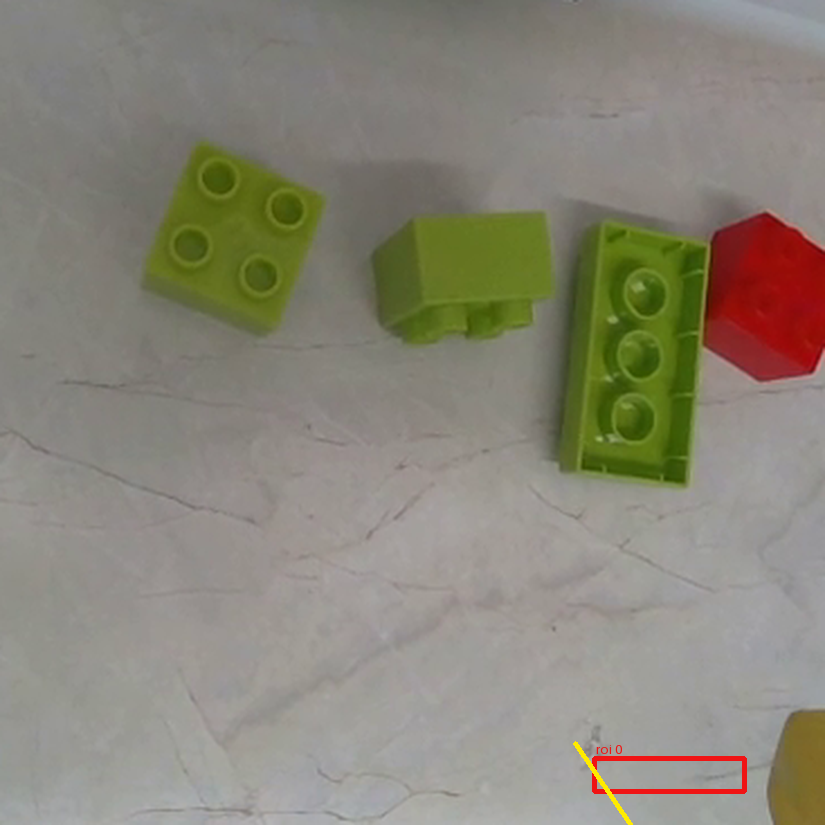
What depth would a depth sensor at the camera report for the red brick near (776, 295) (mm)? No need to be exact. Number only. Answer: 223
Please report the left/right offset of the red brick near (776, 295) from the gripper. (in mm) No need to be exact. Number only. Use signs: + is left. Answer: -115
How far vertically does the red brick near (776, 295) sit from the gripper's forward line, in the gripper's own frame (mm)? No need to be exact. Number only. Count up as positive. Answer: +5
